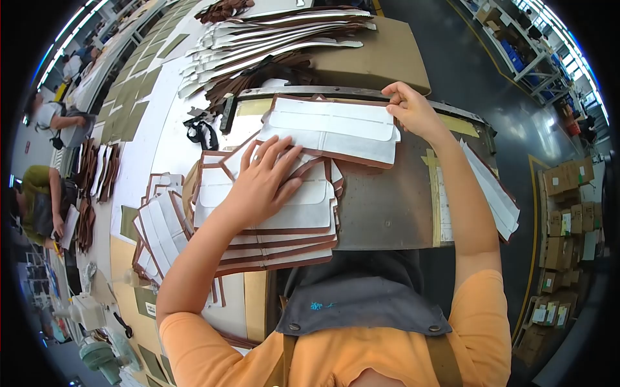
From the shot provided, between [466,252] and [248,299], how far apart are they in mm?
468

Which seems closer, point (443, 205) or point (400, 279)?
point (443, 205)

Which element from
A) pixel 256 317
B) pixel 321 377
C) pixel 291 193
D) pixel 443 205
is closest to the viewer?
pixel 321 377

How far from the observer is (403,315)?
0.636 ft

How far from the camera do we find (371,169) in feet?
1.068

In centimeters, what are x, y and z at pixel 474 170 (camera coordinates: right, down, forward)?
(34.5, -6.5, 32.0)

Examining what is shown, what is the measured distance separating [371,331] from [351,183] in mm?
228

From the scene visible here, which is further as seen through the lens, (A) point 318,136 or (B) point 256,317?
(B) point 256,317

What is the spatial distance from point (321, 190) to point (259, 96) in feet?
0.779

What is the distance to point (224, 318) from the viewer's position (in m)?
0.406

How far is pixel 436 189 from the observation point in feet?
1.055

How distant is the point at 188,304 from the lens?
0.700ft

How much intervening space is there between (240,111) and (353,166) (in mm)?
246

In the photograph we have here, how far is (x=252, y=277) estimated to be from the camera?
42.8 centimetres

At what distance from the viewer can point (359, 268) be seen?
0.471 meters

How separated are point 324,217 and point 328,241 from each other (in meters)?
0.039

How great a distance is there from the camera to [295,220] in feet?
0.998

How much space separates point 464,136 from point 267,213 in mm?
443

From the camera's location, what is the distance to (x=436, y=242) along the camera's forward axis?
308 millimetres

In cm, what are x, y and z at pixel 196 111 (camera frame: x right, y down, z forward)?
(-37.5, -28.5, 50.4)

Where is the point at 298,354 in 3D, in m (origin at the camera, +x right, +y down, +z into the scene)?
(-0.018, 0.172, 0.172)

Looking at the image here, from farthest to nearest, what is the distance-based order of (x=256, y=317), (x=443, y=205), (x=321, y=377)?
(x=256, y=317), (x=443, y=205), (x=321, y=377)
